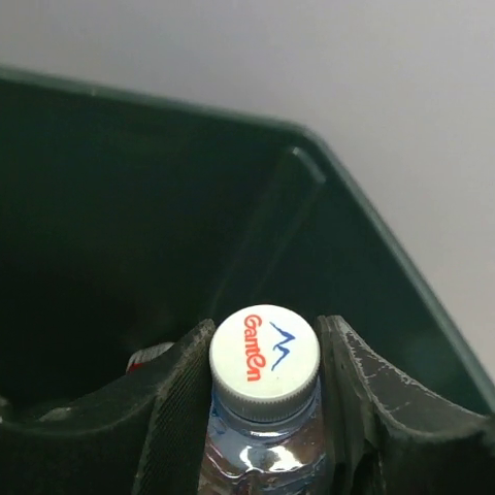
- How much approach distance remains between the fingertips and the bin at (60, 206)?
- about 12.6 cm
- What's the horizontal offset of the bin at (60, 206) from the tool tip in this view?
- left: 14.2 cm
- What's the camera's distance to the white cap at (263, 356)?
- about 11.1 cm
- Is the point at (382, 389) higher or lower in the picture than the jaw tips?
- lower
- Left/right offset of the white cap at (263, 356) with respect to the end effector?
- left: 0.1 cm
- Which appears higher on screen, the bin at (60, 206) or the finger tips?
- the bin at (60, 206)
